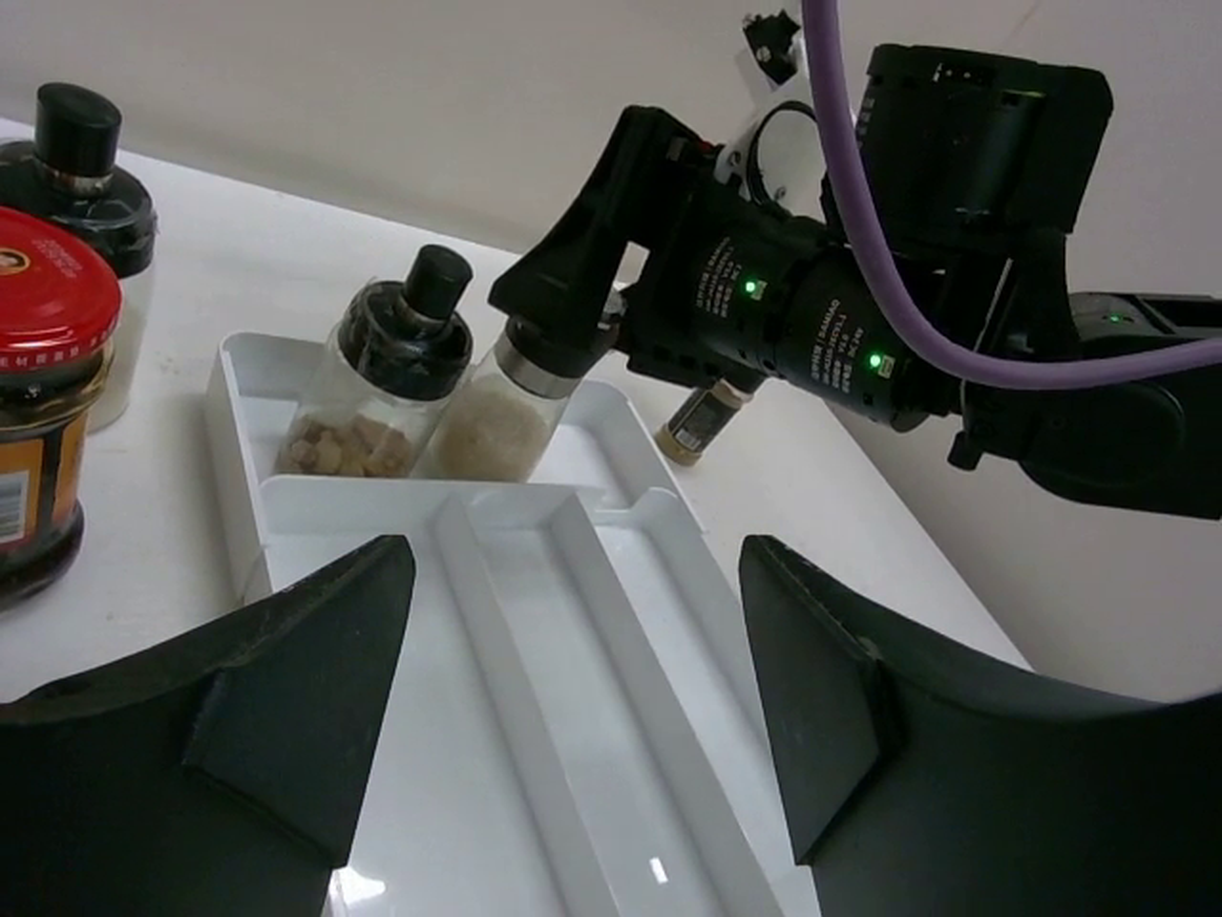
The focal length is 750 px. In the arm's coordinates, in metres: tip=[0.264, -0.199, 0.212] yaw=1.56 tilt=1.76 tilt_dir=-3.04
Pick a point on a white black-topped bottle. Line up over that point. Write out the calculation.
White black-topped bottle: at (62, 176)
Where the gripper would land: (291, 909)
Offset right in the picture ≈ -0.176 m
Offset up in the picture ≈ 0.166 m
Picture right, in the arm's axes = (cos(yaw), sin(yaw)) = (cos(1.56), sin(1.56)) = (0.011, 1.000)
Picture up, in the arm's axes = (-sin(yaw), cos(yaw)) = (-1.000, 0.011)
Move = offset right × picture right + offset up × picture up = -0.176 × (0.011, 1.000) + 0.166 × (-1.000, 0.011) = (-0.168, -0.174) m
New position = tip + move = (0.264, -0.199) + (-0.168, -0.174) = (0.096, -0.373) m
Length of the move = √((-0.168)² + (-0.174)²) = 0.242 m
Lined up before moving (within 0.02 m)? 0.242 ≥ 0.02, so no
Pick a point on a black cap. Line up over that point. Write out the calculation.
Black cap: at (79, 125)
Where the gripper would land: (291, 909)
Offset right in the picture ≈ -0.174 m
Offset up in the picture ≈ 0.169 m
Picture right, in the arm's axes = (cos(yaw), sin(yaw)) = (cos(1.56), sin(1.56)) = (0.011, 1.000)
Picture up, in the arm's axes = (-sin(yaw), cos(yaw)) = (-1.000, 0.011)
Move = offset right × picture right + offset up × picture up = -0.174 × (0.011, 1.000) + 0.169 × (-1.000, 0.011) = (-0.171, -0.172) m
New position = tip + move = (0.264, -0.199) + (-0.171, -0.172) = (0.093, -0.371) m
Length of the move = √((-0.171)² + (-0.172)²) = 0.243 m
Lined up before moving (within 0.02 m)? 0.243 ≥ 0.02, so no
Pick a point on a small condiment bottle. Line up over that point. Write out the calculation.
Small condiment bottle: at (396, 358)
Where the gripper would land: (291, 909)
Offset right in the picture ≈ -0.044 m (as if seen from straight overhead; perspective puts the point's pixel right of the landing spot)
Offset up in the picture ≈ 0.174 m
Picture right, in the arm's axes = (cos(yaw), sin(yaw)) = (cos(1.56), sin(1.56)) = (0.011, 1.000)
Picture up, in the arm's axes = (-sin(yaw), cos(yaw)) = (-1.000, 0.011)
Move = offset right × picture right + offset up × picture up = -0.044 × (0.011, 1.000) + 0.174 × (-1.000, 0.011) = (-0.174, -0.042) m
New position = tip + move = (0.264, -0.199) + (-0.174, -0.042) = (0.090, -0.241) m
Length of the move = √((-0.174)² + (-0.042)²) = 0.179 m
Lined up before moving (within 0.02 m)? 0.179 ≥ 0.02, so no
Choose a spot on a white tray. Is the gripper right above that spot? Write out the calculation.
White tray: at (592, 763)
Where the gripper would land: (291, 909)
Offset right in the picture ≈ 0.117 m
Offset up in the picture ≈ 0.088 m
Picture right, in the arm's axes = (cos(yaw), sin(yaw)) = (cos(1.56), sin(1.56)) = (0.011, 1.000)
Picture up, in the arm's axes = (-sin(yaw), cos(yaw)) = (-1.000, 0.011)
Move = offset right × picture right + offset up × picture up = 0.117 × (0.011, 1.000) + 0.088 × (-1.000, 0.011) = (-0.087, 0.118) m
New position = tip + move = (0.264, -0.199) + (-0.087, 0.118) = (0.177, -0.081) m
Length of the move = √((-0.087)² + 0.118²) = 0.147 m
Lined up (within 0.02 m)? 0.147 ≥ 0.02, so no
